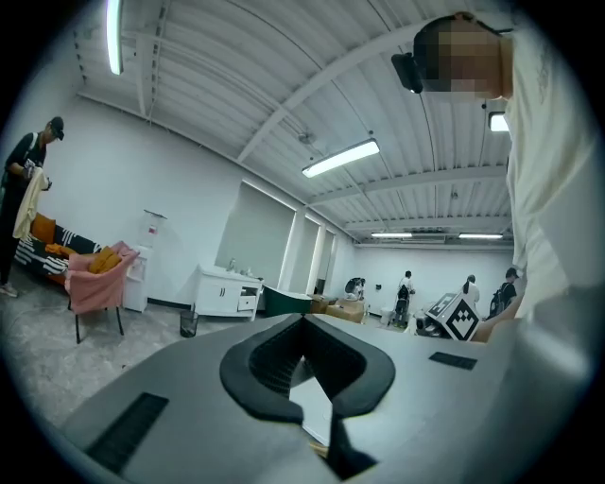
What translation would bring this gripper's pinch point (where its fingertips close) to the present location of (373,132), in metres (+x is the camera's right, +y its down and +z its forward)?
(0.871, -1.413, 1.303)

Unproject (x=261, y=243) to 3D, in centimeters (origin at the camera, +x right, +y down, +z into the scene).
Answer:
(-88.2, 3.7, 293.0)

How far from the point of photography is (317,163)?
1.862 m

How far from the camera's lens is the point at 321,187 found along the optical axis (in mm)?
2952

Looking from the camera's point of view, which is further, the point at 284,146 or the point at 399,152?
the point at 284,146

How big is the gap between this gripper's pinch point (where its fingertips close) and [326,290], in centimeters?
465.0

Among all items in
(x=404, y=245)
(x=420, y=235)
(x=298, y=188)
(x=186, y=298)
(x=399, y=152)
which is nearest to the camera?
(x=399, y=152)

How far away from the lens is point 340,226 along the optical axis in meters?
4.371

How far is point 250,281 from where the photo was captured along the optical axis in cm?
216.4

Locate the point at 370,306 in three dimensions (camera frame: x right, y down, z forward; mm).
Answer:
(2373, 2320, 4537)

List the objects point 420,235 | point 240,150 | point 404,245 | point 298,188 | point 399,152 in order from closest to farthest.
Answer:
point 399,152
point 240,150
point 298,188
point 420,235
point 404,245

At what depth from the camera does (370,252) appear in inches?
198.81

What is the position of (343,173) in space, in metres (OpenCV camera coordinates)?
(0.721, -1.223, 2.356)

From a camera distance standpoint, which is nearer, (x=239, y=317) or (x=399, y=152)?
(x=399, y=152)

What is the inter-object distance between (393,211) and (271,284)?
3.364 m

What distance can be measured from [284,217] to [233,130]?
2060 mm

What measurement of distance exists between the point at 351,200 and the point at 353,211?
0.535 m

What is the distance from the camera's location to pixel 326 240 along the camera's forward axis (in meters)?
4.466

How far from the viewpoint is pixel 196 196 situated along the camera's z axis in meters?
1.974

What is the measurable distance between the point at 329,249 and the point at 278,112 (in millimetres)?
3885

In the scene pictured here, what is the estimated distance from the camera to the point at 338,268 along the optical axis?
4.705m

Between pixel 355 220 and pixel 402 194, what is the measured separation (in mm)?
1841

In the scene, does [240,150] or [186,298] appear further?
[240,150]

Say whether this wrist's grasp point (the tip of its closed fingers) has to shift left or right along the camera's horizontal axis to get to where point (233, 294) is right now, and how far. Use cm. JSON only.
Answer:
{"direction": "left", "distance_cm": 106.8}

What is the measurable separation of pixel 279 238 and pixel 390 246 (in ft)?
12.225

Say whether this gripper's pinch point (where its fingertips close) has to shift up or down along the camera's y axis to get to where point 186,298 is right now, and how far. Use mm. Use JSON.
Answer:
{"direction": "down", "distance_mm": 872}

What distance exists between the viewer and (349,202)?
3.276m
